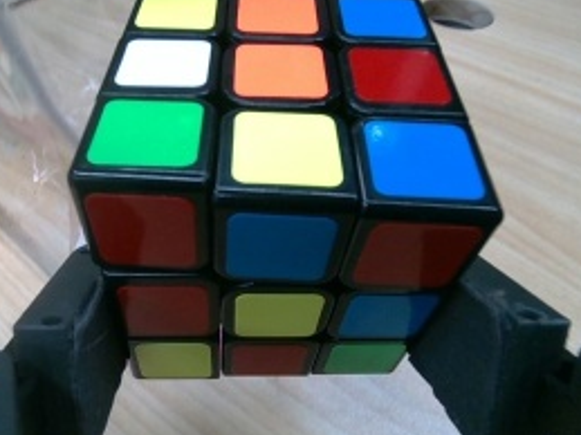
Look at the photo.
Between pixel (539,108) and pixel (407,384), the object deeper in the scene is pixel (539,108).
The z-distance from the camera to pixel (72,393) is 6.2 centimetres.
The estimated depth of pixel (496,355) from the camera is 7.0 centimetres.
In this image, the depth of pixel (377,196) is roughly 6.2 centimetres.
